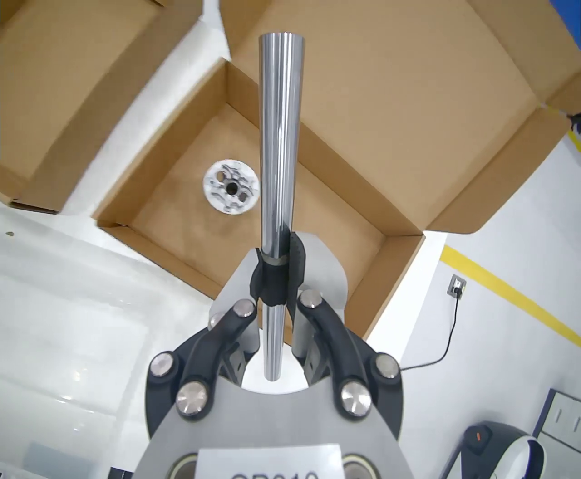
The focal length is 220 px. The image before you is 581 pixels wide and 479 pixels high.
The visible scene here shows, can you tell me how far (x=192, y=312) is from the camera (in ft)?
0.903

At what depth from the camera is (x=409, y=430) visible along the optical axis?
1.043 m

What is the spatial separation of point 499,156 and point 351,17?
227 mm

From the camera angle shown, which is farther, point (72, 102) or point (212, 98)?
point (212, 98)

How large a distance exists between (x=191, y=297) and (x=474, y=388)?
5.306ft

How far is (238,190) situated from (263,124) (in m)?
0.149

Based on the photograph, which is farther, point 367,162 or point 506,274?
point 506,274

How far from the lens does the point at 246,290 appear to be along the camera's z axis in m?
0.094

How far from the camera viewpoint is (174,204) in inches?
10.41

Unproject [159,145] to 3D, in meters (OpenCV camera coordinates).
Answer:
(-0.124, -0.092, 0.206)

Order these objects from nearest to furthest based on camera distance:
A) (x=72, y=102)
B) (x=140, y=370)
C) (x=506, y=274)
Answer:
(x=72, y=102) → (x=140, y=370) → (x=506, y=274)

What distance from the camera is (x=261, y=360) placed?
0.298 meters

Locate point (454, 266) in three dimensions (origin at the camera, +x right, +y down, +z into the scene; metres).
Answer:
(0.845, 0.134, 1.064)

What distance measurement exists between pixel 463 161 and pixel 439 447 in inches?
64.32

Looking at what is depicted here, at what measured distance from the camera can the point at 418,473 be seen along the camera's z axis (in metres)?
1.099

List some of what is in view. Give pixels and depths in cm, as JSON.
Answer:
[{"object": "round white disc", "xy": [231, 185], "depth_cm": 22.8}]

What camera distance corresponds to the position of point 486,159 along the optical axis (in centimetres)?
24.0

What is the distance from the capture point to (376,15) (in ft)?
0.635
